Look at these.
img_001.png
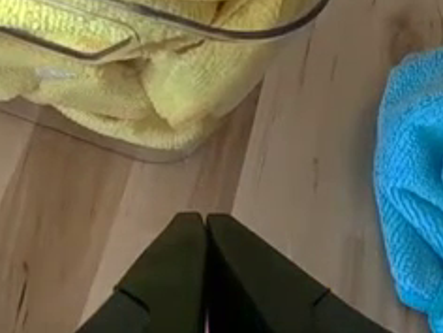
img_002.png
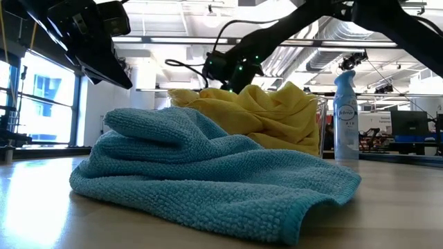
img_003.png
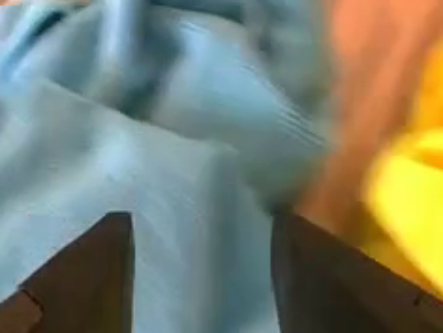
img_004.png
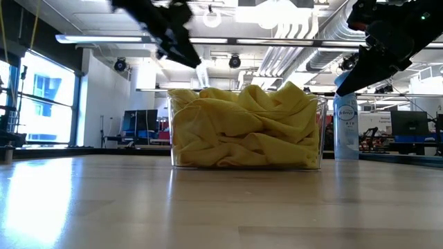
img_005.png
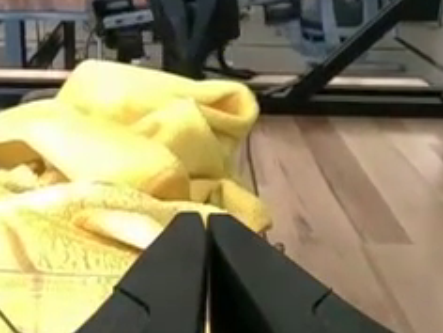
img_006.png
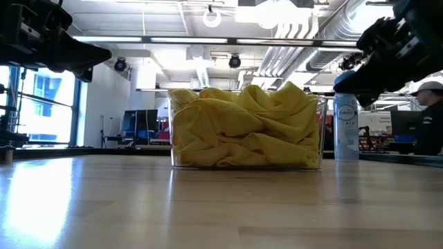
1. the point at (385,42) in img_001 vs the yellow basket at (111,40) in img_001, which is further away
the point at (385,42) in img_001
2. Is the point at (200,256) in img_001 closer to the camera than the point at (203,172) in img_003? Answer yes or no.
yes
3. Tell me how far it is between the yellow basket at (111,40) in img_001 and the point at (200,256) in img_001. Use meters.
around 0.100 meters
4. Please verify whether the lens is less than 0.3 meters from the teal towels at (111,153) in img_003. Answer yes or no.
yes
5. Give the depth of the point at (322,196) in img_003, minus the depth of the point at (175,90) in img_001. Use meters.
0.154 meters
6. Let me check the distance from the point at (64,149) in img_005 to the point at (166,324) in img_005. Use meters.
around 0.234 meters
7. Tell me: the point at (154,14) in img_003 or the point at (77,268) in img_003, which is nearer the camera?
the point at (77,268) in img_003
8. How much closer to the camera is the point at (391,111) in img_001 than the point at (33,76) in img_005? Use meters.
0.563 meters
